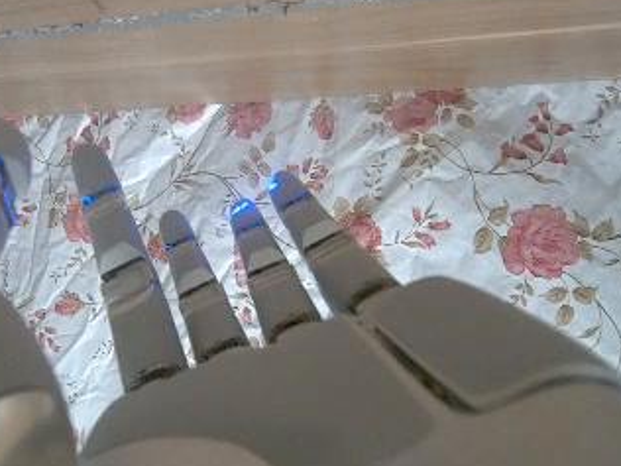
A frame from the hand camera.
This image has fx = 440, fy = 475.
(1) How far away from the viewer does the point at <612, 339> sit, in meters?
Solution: 0.56
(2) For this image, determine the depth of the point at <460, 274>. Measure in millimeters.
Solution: 570
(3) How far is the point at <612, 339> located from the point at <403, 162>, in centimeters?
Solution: 28
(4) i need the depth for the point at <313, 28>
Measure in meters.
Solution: 0.38
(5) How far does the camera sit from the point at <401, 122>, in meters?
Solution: 0.59
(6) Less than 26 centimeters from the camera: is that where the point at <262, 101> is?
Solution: no
